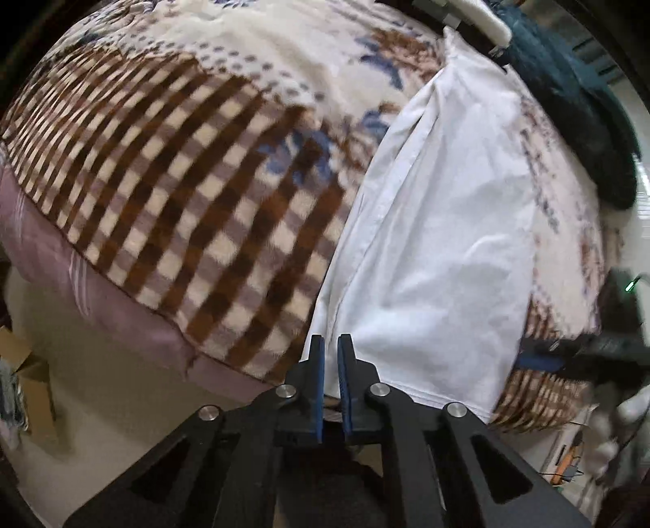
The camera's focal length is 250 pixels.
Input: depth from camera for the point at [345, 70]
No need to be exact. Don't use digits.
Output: eighteen centimetres
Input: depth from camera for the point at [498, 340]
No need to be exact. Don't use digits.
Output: twenty centimetres
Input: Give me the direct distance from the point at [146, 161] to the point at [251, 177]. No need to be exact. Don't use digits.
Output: eight centimetres
